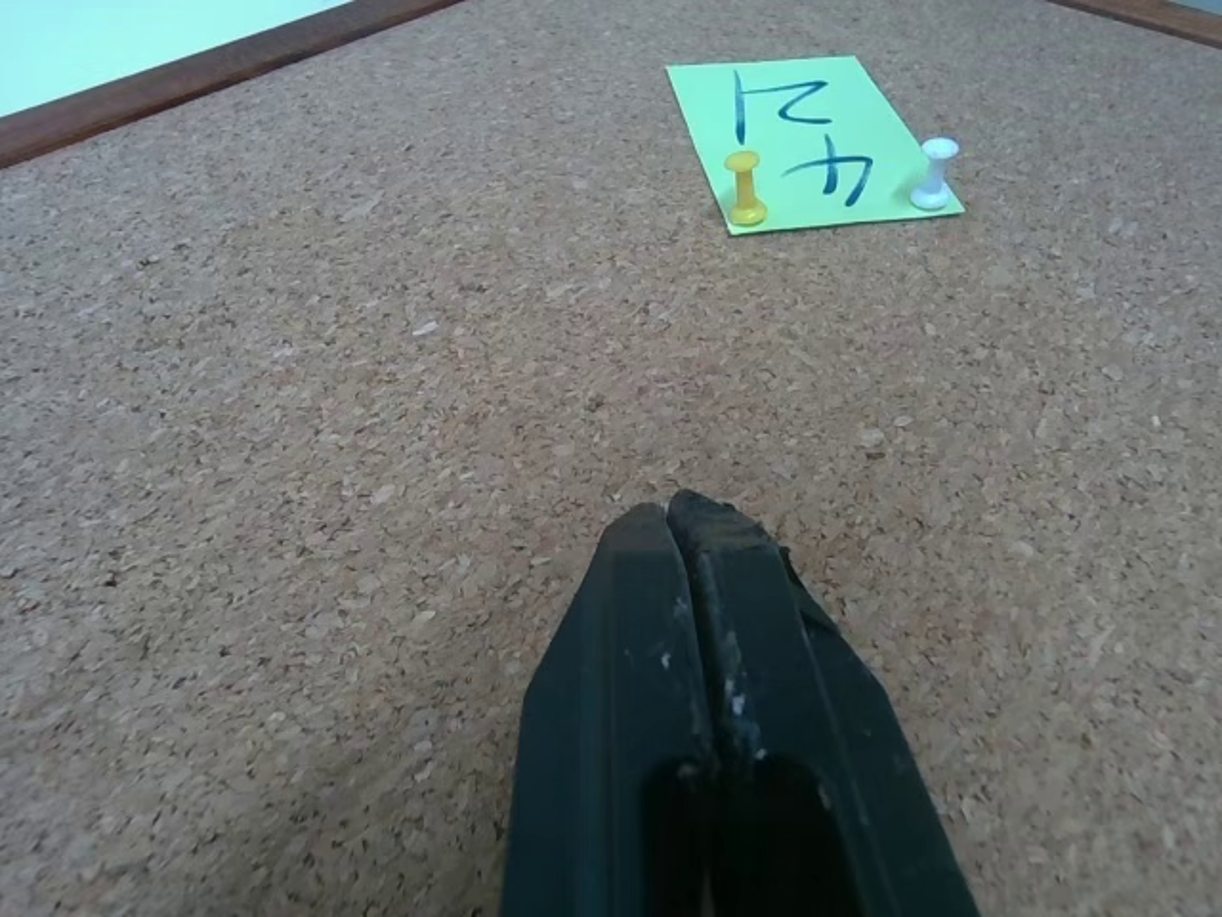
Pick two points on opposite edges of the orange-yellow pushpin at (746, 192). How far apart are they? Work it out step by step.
Physical size ≈ 1.4 cm
Endpoints: (742, 151), (750, 223)
Size in the image = √((750 − 742)² + (223 − 151)²) = 72 px
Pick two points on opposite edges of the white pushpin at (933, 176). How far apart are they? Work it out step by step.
Physical size ≈ 1.4 cm
Endpoints: (928, 208), (940, 138)
Size in the image = √((940 − 928)² + (208 − 138)²) = 71 px
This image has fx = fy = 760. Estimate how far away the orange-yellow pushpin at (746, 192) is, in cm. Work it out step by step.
Depth = focal length × physical size ÷ size in the image = 760 × 1.4 ÷ 72 = 14.8 cm
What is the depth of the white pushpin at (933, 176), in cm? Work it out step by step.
Depth = focal length × physical size ÷ size in the image = 760 × 1.4 ÷ 71 = 15.0 cm
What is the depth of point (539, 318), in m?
0.136
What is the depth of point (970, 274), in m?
0.146
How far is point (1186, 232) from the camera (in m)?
0.156
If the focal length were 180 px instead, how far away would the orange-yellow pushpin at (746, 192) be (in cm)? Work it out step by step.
Depth = focal length × physical size ÷ size in the image = 180 × 1.4 ÷ 72 = 3.5 cm
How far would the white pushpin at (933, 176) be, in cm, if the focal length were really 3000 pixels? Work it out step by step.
Depth = focal length × physical size ÷ size in the image = 3000 × 1.4 ÷ 71 = 59.2 cm
